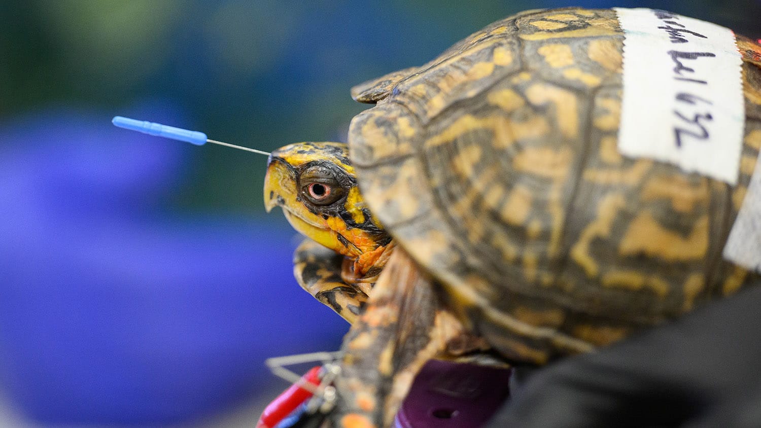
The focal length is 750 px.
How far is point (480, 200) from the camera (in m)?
0.162
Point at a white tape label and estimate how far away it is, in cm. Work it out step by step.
Pixel: (682, 94)
Edge pixels: (653, 10), (712, 177)
Size in the image = sqrt((712 - 653)^2 + (177 - 10)^2) = 177 px
True size: about 3.8 cm
Depth = focal length * true size / size in the image = 750 * 3.8 / 177 = 16.1 cm
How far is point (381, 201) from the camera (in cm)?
16.7
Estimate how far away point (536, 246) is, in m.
0.159
